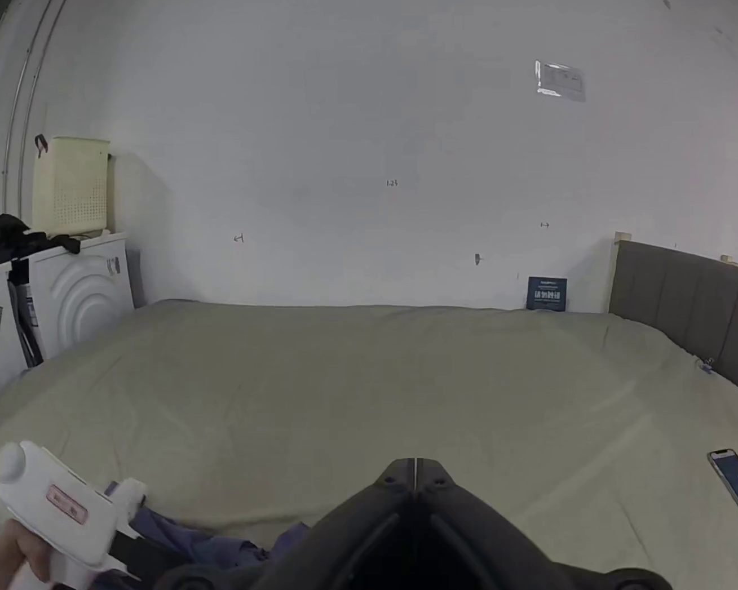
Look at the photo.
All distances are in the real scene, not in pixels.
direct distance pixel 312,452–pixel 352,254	0.906 m
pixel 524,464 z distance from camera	0.372 m
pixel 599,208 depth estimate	1.063 m
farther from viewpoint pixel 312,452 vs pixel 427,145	Pixel 427,145
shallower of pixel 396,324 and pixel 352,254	Pixel 396,324
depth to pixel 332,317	1.057 m
